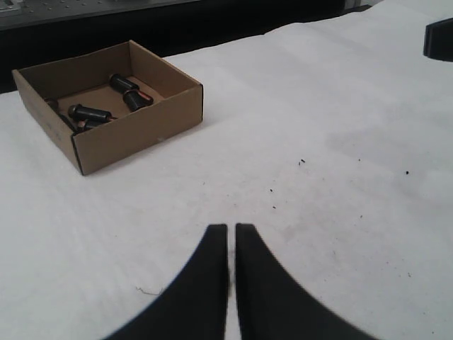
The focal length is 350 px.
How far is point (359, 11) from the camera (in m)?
0.806
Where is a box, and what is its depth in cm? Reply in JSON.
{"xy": [142, 130], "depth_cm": 35.2}
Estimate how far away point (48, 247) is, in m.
0.272
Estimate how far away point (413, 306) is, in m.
0.253
